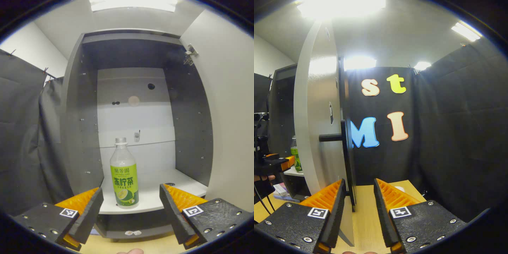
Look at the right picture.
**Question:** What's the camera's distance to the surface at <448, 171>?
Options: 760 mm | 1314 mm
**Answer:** 760 mm

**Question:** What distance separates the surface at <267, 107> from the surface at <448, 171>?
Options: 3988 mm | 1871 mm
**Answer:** 1871 mm

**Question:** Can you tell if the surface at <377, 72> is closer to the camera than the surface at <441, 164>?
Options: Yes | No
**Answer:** No

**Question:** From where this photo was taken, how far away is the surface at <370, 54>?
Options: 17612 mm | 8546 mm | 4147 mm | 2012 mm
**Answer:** 2012 mm

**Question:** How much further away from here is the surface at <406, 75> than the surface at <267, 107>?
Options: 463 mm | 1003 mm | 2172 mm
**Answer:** 463 mm

